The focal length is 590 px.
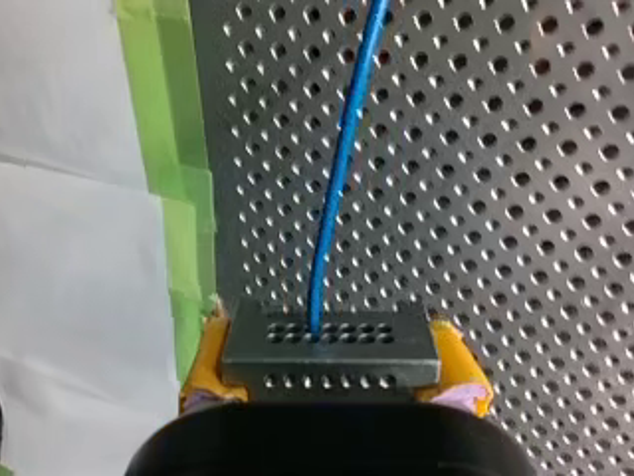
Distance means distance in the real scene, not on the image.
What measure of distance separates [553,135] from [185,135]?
0.729 feet

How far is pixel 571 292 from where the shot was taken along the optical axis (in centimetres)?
34.7

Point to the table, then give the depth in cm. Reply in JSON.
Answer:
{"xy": [541, 199], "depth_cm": 33.0}

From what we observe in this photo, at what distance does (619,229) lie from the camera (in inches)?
12.64

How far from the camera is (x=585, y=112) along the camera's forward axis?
300 mm

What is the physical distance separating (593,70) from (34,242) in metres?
0.43

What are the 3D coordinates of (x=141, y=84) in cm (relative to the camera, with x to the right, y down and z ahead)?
(-11.1, -9.7, 38.2)

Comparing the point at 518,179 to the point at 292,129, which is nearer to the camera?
the point at 518,179

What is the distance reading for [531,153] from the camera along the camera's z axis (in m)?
0.32

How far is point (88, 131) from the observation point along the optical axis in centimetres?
41.6

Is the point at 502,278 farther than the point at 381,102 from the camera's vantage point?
Yes

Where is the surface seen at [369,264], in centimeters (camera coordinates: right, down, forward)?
(3.4, 1.7, 38.5)

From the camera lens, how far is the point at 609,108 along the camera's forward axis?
0.29 meters

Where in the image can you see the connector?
[331,348]

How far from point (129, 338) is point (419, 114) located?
0.32 metres

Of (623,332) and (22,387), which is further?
(22,387)

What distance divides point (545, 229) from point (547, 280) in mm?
34

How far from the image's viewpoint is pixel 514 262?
0.35 m

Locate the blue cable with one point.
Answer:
(341,167)

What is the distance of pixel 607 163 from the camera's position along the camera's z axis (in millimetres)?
307

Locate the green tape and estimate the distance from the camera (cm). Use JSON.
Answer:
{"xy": [169, 149], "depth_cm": 39.8}
